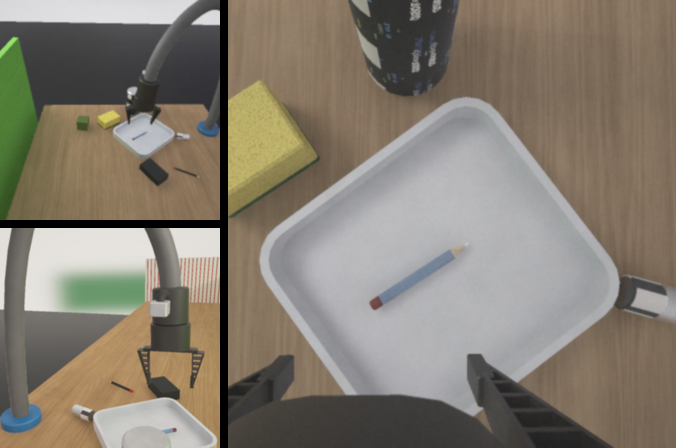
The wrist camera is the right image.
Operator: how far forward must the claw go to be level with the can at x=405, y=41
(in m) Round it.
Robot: Only counting the approach direction, the can at x=405, y=41 is forward of the fingertip plane by 0.04 m.
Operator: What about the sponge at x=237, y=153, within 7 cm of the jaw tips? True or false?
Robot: false
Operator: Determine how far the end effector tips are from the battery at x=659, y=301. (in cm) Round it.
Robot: Straight-line range from the fingertips to the battery at x=659, y=301: 20 cm.
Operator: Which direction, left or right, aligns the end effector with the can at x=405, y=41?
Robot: To center on the can at x=405, y=41, the arm must translate right.
